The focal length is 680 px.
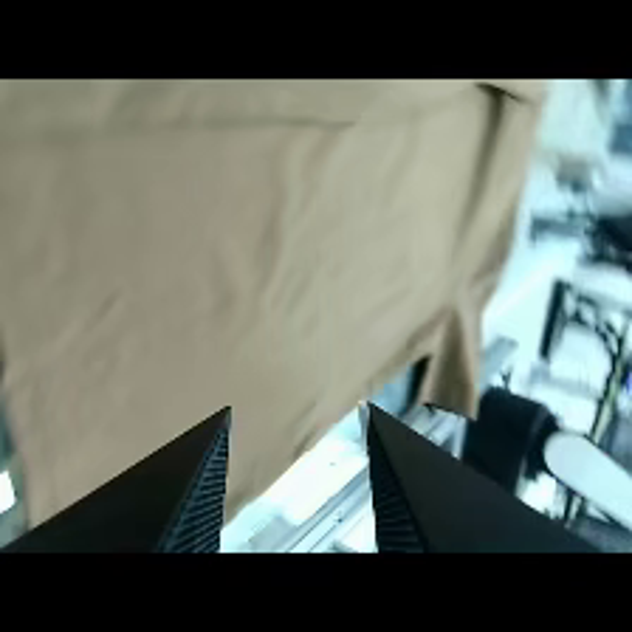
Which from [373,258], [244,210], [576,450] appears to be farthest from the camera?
[576,450]

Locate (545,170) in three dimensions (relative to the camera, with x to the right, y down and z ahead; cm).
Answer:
(31.9, -19.8, 85.9)

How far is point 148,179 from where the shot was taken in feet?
0.889

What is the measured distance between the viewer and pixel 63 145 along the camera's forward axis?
0.766 feet

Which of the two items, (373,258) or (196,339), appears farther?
(373,258)

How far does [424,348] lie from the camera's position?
1.949ft

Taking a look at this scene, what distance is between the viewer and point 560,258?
3.486 ft

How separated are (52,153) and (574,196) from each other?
918mm

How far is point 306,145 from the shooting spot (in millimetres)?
357

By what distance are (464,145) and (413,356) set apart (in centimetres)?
17.9

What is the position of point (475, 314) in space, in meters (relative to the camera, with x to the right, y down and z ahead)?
(0.182, -0.012, 0.683)

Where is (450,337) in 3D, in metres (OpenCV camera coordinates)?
(0.147, 0.010, 0.643)

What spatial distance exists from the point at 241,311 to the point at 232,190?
0.068 m

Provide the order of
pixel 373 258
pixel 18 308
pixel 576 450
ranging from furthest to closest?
pixel 576 450 → pixel 373 258 → pixel 18 308

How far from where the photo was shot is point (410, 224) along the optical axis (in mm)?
504

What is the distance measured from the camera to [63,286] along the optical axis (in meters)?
0.253

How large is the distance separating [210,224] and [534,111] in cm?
48.3

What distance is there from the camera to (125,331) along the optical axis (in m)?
0.288

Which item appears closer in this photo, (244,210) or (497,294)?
(244,210)

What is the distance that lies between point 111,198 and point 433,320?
1.324ft

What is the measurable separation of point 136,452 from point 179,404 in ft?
0.102

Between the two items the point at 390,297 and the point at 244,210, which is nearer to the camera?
the point at 244,210

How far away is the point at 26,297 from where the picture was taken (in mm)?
241
